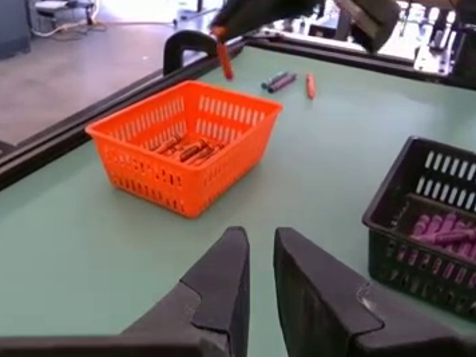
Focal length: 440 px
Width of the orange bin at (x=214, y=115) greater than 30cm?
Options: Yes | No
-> No
